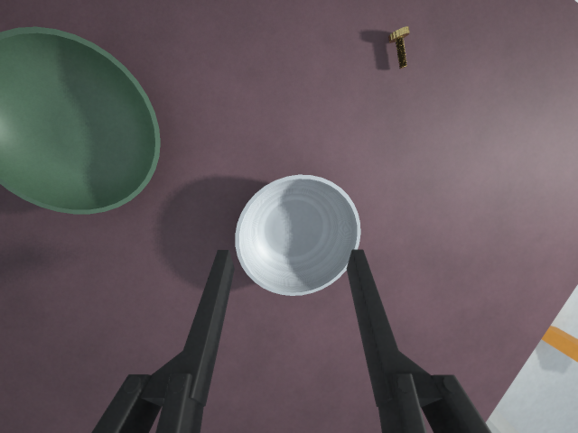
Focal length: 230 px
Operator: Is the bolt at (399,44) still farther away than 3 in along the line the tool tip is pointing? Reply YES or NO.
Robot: YES
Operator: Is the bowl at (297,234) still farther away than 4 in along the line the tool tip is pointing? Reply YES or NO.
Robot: NO
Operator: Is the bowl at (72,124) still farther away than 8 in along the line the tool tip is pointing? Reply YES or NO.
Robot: NO
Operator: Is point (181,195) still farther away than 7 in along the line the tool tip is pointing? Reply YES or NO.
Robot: NO
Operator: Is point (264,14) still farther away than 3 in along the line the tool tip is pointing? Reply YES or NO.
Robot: YES
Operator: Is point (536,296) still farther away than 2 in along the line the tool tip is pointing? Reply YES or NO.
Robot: YES
